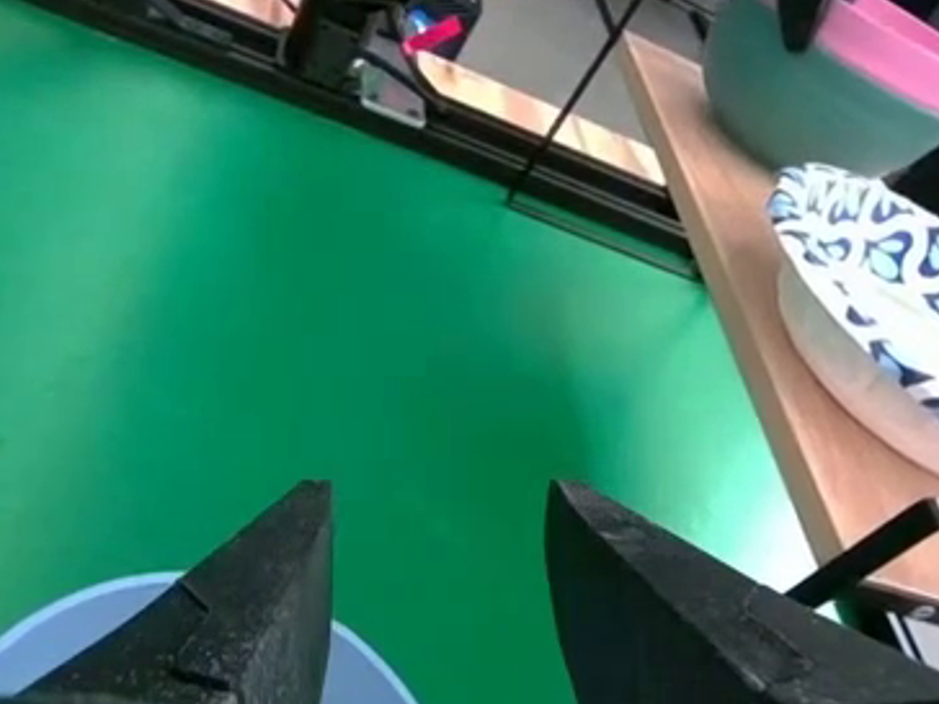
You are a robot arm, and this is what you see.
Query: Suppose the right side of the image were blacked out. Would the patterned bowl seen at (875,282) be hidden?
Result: Yes
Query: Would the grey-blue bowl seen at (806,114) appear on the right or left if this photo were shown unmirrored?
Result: Right
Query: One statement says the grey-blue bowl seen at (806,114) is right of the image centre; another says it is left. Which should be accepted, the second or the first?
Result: The first
